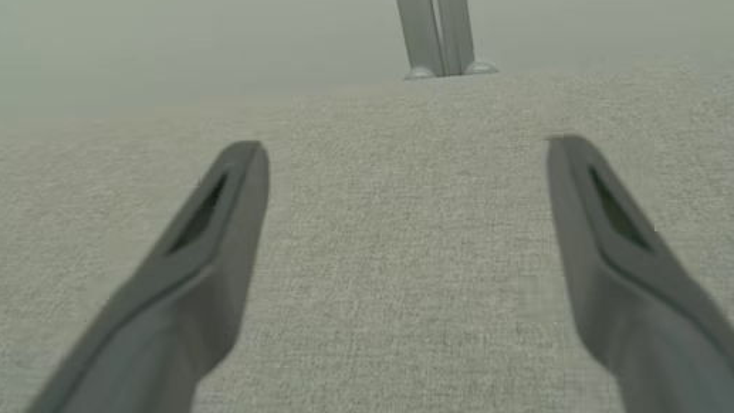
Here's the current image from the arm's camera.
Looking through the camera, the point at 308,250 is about 33 centimetres away.
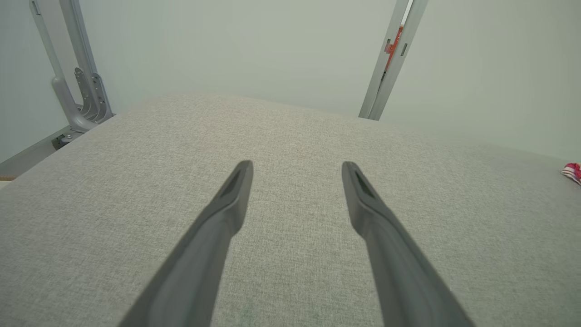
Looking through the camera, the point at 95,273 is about 16 centimetres away.
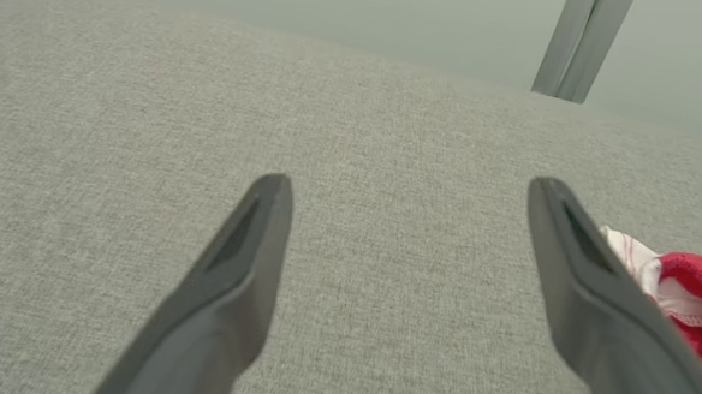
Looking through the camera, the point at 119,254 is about 24 centimetres away.
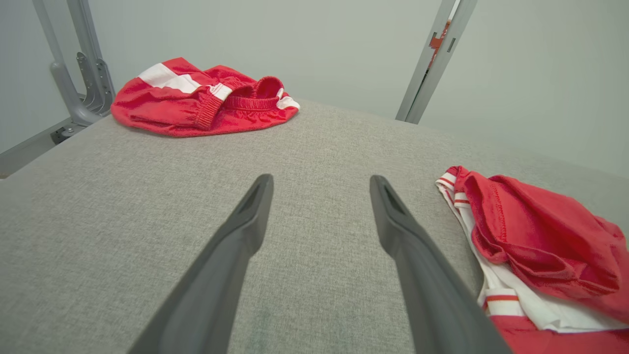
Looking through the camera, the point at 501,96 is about 67 centimetres away.
